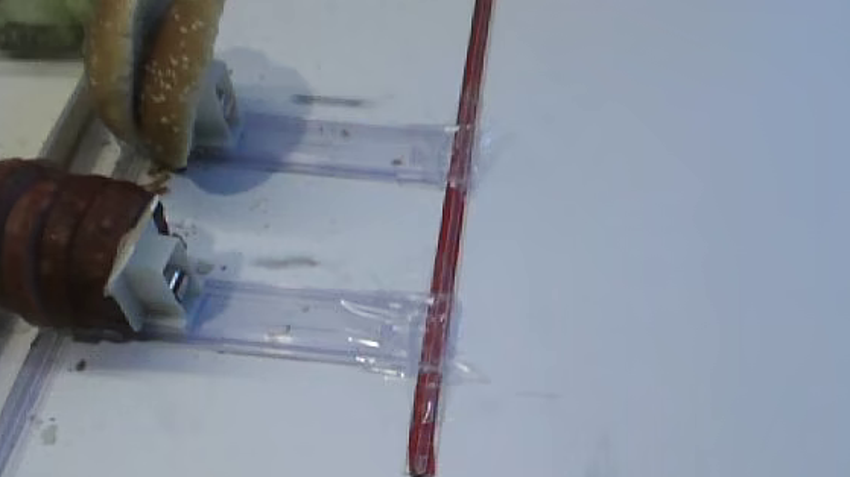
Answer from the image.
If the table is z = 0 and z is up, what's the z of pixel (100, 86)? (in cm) About 6.6 cm.
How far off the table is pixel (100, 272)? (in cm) About 4.8 cm.
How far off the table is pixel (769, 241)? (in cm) About 0.0 cm.
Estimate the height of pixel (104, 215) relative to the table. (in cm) About 5.6 cm.
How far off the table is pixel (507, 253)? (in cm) About 0.0 cm.
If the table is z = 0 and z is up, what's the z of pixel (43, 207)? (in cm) About 6.1 cm.
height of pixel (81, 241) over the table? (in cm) About 5.5 cm.
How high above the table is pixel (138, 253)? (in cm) About 4.7 cm.
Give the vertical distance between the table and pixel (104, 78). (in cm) About 6.9 cm.
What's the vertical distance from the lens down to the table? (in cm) About 27.7 cm.
